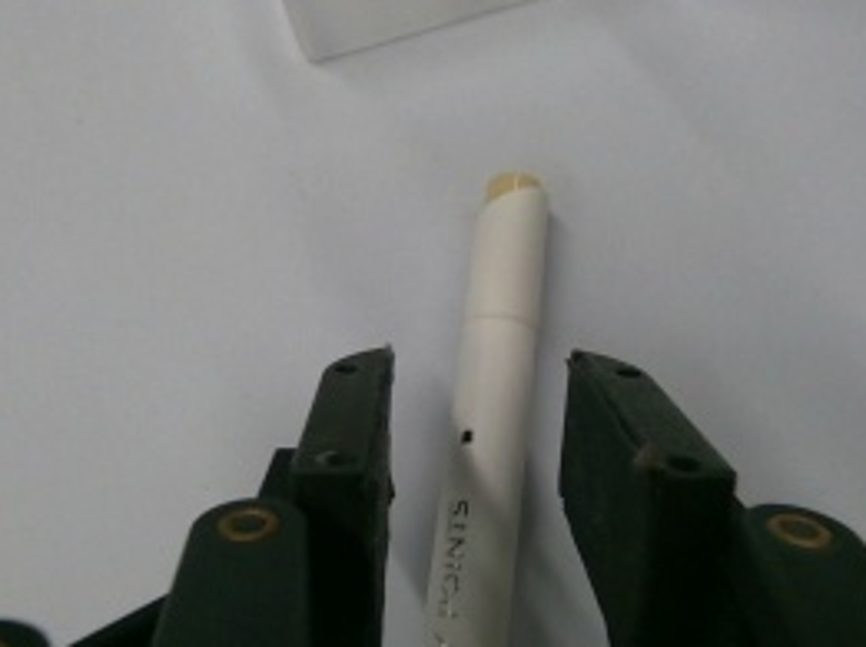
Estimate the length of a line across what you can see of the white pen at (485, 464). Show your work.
True span ≈ 1.2 cm
Endpoints: (453, 461), (526, 468)
Apparent span = sqrt((526 - 453)^2 + (468 - 461)^2) = 73 px
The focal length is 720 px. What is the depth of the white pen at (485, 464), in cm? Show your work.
Distance from the camera = focal length * true span / apparent span = 720 * 1.2 / 73 = 11.8 cm
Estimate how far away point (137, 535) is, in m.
0.124
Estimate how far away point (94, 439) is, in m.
0.131
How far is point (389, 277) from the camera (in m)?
0.136
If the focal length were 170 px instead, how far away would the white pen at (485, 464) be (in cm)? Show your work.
Distance from the camera = focal length * true span / apparent span = 170 * 1.2 / 73 = 2.8 cm
